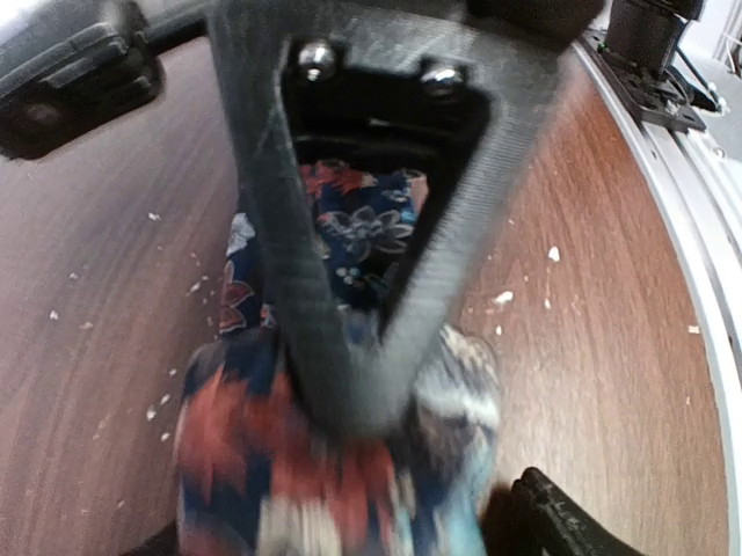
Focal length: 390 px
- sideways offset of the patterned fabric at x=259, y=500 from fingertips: Left 1.9 cm
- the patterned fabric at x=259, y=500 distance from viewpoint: 5.1 cm
